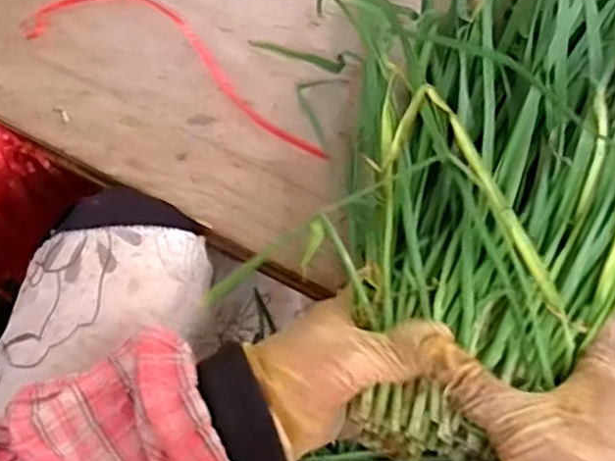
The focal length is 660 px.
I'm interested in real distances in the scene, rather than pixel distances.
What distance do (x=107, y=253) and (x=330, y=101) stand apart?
7.83 inches

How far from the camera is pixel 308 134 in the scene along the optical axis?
0.475 m

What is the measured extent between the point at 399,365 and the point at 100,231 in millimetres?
183

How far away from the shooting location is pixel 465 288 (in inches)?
14.54

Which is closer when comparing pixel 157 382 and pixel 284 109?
pixel 157 382

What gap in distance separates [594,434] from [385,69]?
0.754 ft

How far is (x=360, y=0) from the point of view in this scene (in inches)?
18.16

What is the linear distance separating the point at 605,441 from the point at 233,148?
0.279m

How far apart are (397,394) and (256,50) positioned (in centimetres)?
27.5

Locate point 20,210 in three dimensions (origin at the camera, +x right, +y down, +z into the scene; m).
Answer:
(-0.233, -0.016, 0.515)

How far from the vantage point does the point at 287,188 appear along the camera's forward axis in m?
0.461

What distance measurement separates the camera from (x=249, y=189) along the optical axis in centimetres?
45.9

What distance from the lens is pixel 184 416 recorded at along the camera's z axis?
31.5 centimetres

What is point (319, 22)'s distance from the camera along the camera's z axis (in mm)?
510

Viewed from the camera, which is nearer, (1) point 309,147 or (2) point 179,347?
(2) point 179,347

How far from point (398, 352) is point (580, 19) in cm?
26.8

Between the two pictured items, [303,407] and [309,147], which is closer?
[303,407]

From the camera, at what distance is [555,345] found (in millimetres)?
372

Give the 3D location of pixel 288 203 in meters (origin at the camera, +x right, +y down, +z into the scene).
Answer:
(-0.014, -0.019, 0.457)

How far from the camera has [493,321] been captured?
37.0 centimetres

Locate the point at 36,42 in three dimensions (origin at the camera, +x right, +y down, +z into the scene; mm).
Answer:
(-215, -149, 494)
